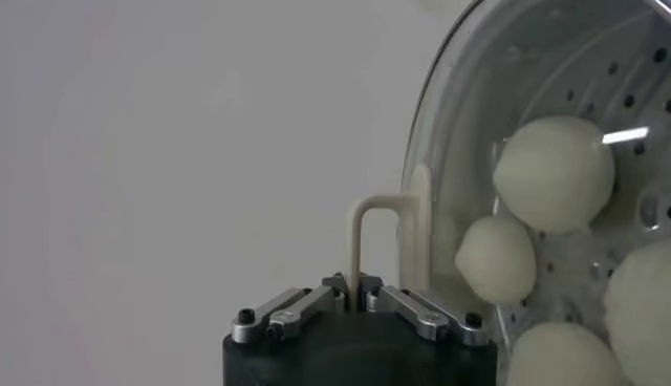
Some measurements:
How far back from the lens is pixel (167, 329)?
Answer: 52.8cm.
How much distance separates the camera from pixel (20, 244)?
Answer: 52.6cm.
distance from pixel (216, 143) to pixel (12, 231)?
Answer: 34.4cm.
Guess how far pixel (12, 231) is from the lens.
Answer: 52.6cm.
Any idea how far pixel (76, 320) is from pixel (167, 329)?
Answer: 14.2cm.
